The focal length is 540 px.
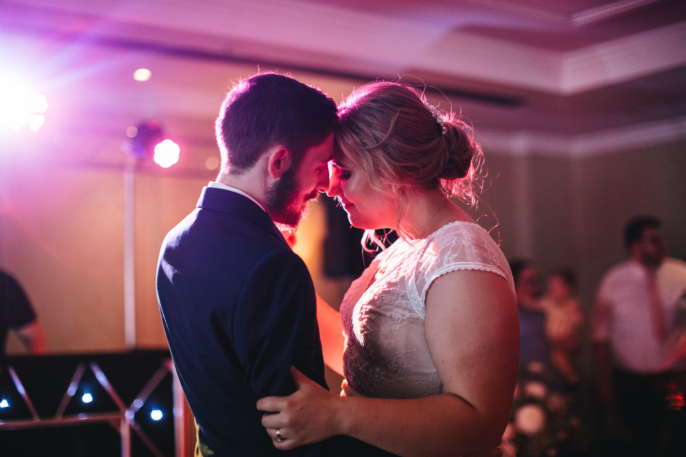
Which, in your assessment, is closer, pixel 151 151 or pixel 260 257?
pixel 260 257

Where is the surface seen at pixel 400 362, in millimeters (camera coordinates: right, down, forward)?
(141, 326, 1316)

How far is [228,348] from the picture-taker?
103 centimetres

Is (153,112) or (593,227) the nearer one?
(153,112)

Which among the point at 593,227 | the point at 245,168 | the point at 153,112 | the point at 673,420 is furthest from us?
the point at 593,227

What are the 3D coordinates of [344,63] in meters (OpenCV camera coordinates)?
(0.01, -1.14, 3.72)

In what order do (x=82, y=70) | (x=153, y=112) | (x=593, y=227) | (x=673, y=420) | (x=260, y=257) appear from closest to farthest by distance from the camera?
(x=260, y=257), (x=673, y=420), (x=82, y=70), (x=153, y=112), (x=593, y=227)

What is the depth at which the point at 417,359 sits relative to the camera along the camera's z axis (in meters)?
1.30

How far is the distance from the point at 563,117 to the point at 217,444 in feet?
17.2

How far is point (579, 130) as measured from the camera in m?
6.07

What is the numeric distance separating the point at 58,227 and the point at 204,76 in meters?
1.51

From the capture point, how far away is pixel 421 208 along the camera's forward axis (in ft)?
4.81

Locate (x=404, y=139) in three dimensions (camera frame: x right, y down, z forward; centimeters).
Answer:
(15, -22, 135)

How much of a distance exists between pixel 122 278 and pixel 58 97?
1.39 m

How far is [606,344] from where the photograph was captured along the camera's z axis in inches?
169

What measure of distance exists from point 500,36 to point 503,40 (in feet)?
0.33

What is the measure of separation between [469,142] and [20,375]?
203 cm

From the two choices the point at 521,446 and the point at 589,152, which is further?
the point at 589,152

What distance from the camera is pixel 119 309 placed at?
4055 mm

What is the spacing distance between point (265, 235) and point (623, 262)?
599 cm

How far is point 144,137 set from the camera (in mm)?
3123

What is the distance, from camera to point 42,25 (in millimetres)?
2996

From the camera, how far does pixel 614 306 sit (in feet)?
14.1
